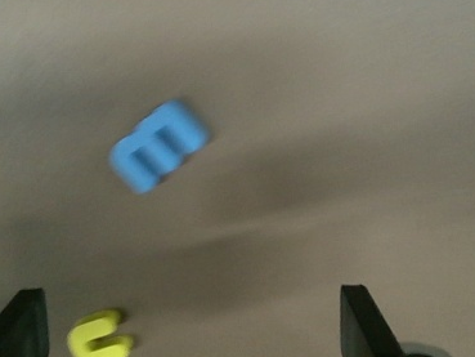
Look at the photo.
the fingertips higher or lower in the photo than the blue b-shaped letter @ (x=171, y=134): lower
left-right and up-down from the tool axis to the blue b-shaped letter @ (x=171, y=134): left by 0.5in, up by 1.8in
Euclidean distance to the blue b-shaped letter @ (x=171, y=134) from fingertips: 2.7in
